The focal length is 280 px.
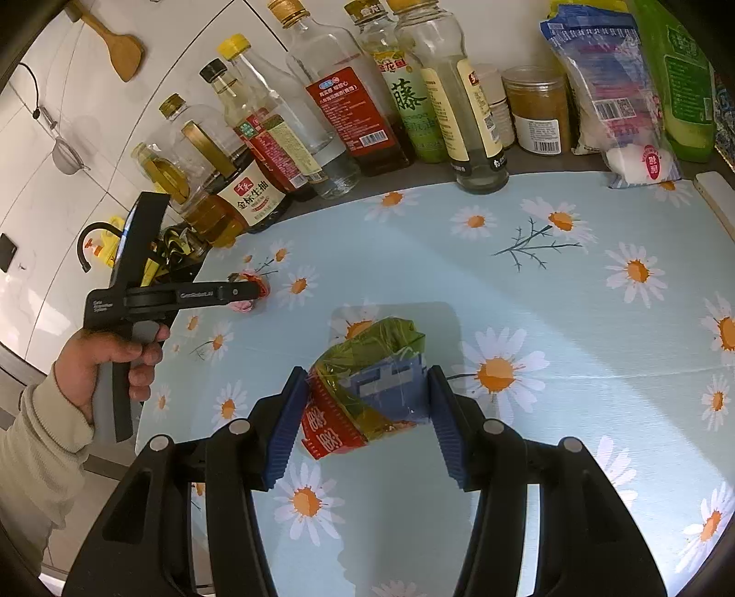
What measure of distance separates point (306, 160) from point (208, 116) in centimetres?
17.1

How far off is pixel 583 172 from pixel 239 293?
13.69 inches

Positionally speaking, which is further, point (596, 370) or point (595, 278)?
point (595, 278)

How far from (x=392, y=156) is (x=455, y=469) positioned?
31.8 centimetres

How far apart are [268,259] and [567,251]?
32.9 centimetres

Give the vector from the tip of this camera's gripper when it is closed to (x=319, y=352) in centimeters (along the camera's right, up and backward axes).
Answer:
(-3.8, -0.2, -10.1)

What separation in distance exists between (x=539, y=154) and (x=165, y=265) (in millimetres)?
874

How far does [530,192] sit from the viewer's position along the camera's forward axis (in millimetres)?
205

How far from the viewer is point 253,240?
405 mm

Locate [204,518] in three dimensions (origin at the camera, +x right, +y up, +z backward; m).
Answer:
(-0.163, -0.218, -0.191)

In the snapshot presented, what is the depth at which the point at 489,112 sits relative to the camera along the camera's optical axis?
17.0 centimetres

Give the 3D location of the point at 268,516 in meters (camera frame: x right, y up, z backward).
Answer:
(-0.076, -0.169, -0.169)

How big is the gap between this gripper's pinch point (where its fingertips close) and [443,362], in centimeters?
6.9

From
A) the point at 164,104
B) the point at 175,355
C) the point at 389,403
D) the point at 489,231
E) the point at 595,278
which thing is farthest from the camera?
the point at 175,355

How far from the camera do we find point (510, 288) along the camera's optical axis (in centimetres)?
17.7

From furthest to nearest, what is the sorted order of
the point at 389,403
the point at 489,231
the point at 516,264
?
the point at 489,231, the point at 516,264, the point at 389,403

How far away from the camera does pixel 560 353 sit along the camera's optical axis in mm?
139

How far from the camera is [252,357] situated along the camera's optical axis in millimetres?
268

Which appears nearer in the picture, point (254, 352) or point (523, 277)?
point (523, 277)

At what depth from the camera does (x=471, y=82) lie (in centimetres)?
14.9

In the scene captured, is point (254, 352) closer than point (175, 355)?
Yes

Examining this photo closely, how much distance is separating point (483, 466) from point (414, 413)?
0.148 feet

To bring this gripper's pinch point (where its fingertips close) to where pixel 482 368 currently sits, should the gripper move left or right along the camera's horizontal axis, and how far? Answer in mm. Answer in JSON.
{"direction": "right", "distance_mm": 72}

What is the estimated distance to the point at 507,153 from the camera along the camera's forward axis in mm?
242

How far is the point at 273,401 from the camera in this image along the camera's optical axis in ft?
0.30

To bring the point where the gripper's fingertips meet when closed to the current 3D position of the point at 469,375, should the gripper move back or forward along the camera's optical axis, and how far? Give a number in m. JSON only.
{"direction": "forward", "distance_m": 0.034}

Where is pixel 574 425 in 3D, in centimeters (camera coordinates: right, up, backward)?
(11.7, -6.7, -11.4)
